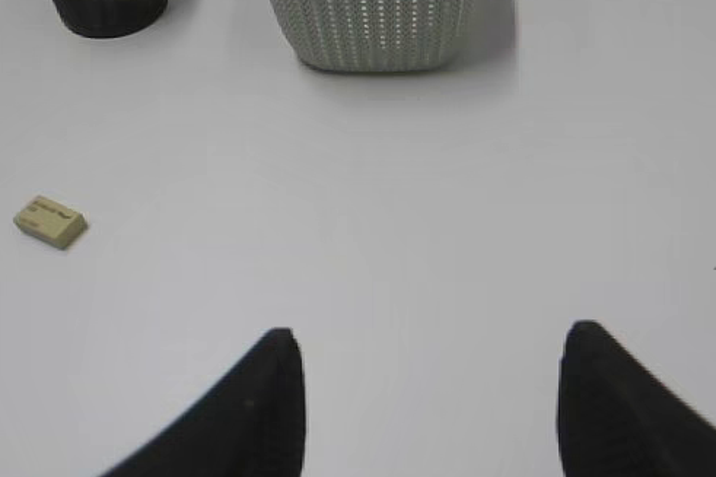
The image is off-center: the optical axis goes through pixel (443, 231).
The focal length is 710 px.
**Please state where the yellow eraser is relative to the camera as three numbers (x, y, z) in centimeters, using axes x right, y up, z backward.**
-21.7, 0.6, -39.6

